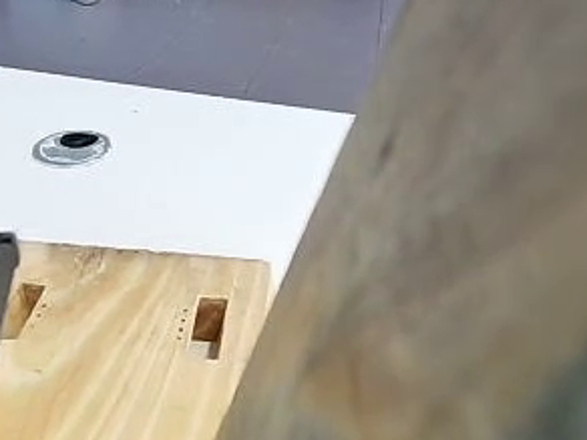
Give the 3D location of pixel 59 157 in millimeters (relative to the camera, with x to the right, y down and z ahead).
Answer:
(-153, -40, 382)

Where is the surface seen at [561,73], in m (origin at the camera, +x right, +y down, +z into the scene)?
(0.027, -0.015, 0.065)

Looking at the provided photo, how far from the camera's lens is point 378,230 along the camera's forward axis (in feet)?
0.234

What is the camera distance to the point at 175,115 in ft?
1.405

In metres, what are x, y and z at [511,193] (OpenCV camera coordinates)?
(0.017, -0.002, 0.052)

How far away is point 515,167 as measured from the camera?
0.052 meters

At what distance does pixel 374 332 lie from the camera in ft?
0.216

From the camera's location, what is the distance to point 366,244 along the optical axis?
0.242ft

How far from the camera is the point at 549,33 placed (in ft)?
0.212

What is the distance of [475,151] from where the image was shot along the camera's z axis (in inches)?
2.19

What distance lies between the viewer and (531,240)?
50 millimetres

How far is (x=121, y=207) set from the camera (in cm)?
34.5
